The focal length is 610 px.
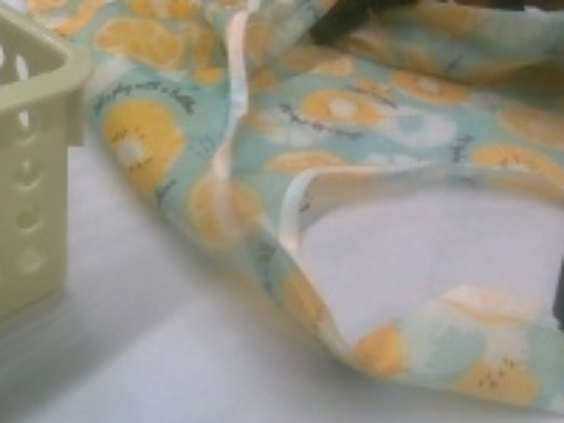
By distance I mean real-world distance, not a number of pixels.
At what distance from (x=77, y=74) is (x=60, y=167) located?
0.032 meters

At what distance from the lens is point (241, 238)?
8.35 inches

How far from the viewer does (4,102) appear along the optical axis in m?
0.135

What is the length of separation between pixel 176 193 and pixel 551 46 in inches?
9.52

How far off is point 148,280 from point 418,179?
0.136 m

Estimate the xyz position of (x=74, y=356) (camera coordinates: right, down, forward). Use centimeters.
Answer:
(-6.3, 4.4, 18.3)

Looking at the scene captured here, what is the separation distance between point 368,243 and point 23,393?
136 mm

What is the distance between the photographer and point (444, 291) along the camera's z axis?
0.229 metres

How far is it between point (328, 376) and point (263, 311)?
31 mm

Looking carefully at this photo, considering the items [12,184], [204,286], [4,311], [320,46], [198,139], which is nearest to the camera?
[12,184]

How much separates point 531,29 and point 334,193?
0.173 metres

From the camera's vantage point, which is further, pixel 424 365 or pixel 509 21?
pixel 509 21

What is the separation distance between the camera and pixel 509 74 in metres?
0.373

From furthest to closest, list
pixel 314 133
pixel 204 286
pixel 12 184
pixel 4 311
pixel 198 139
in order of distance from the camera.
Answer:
pixel 314 133
pixel 198 139
pixel 204 286
pixel 4 311
pixel 12 184

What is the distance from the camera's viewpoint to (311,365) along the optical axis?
0.197 metres

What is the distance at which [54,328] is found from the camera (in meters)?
0.189

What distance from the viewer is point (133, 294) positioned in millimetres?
207

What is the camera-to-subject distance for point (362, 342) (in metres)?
0.202

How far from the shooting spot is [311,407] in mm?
185

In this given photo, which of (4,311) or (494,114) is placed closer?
(4,311)

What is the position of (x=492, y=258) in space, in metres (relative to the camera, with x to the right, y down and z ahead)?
(0.081, 0.018, 0.252)

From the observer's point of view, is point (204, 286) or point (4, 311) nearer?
point (4, 311)

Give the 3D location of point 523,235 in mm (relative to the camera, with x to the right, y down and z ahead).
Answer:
(99, 9, 268)
